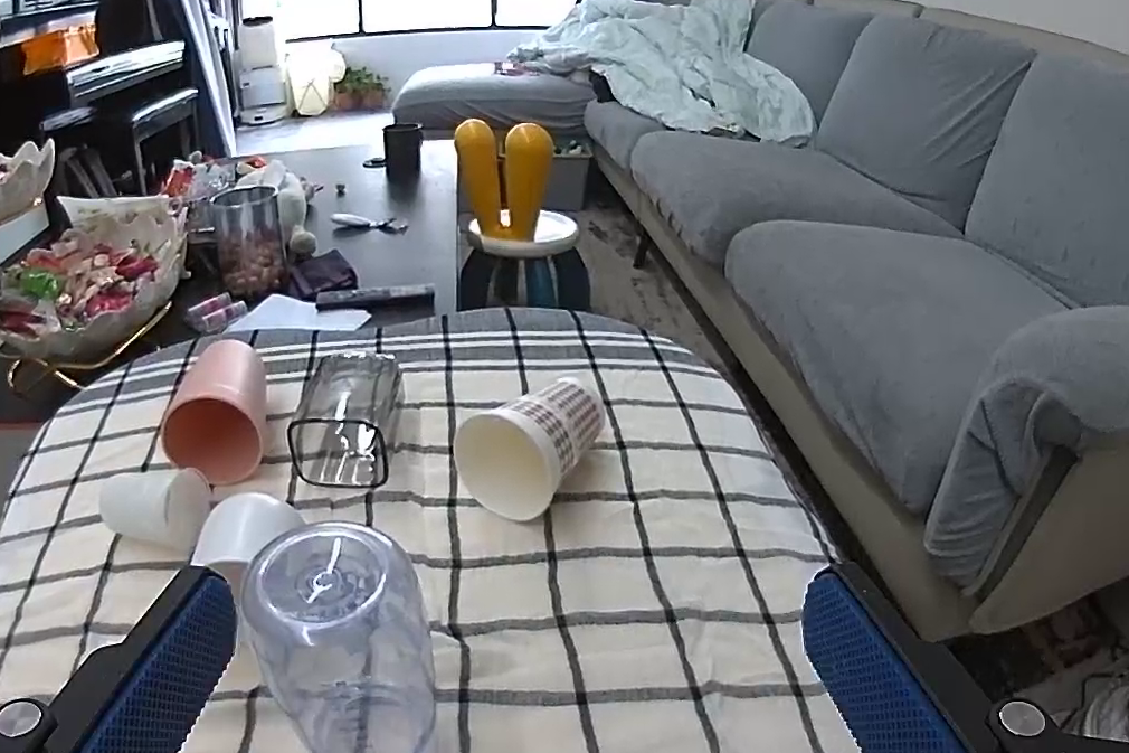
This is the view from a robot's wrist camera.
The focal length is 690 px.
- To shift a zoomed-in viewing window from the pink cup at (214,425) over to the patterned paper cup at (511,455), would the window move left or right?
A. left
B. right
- B. right
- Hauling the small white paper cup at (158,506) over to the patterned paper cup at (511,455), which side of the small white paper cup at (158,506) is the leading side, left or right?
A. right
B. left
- A. right
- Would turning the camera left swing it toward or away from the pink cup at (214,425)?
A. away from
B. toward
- B. toward
